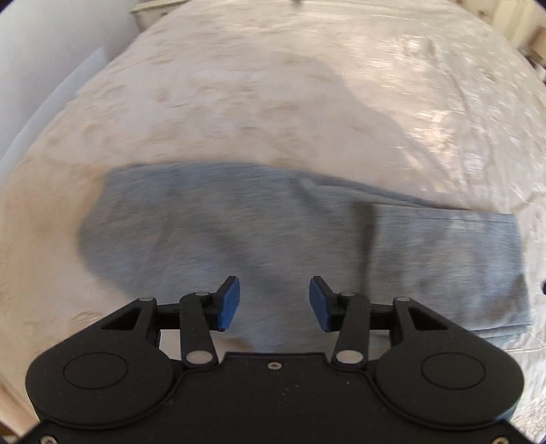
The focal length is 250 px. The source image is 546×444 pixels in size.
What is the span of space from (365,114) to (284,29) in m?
0.404

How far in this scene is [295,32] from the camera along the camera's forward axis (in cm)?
54.7

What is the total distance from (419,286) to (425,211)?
0.098 m

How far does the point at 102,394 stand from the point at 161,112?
46.2 cm

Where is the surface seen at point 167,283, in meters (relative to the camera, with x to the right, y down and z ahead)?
(-0.125, 0.075, 0.272)

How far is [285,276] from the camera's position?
0.266 m

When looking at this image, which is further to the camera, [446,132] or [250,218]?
[446,132]

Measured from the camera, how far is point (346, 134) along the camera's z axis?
37.5 centimetres

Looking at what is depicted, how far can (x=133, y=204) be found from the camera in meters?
0.305

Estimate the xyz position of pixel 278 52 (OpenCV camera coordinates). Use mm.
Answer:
(13, -393, 490)

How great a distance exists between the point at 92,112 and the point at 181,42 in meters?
0.312

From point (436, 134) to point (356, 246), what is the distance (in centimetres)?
31.0

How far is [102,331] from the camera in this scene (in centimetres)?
6.0

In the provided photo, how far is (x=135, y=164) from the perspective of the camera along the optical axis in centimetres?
34.9

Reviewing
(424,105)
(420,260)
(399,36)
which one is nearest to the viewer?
(420,260)

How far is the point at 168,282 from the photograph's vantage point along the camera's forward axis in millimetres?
272

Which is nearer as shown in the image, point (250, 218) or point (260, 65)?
point (250, 218)

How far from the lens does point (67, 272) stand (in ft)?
0.912

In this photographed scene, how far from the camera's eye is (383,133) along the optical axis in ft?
1.252

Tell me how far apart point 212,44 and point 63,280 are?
611 millimetres

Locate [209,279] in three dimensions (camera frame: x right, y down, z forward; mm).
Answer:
(-72, 67, 270)

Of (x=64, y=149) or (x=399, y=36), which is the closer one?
(x=64, y=149)

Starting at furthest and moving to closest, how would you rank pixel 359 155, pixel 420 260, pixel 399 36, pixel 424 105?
pixel 399 36 → pixel 424 105 → pixel 359 155 → pixel 420 260
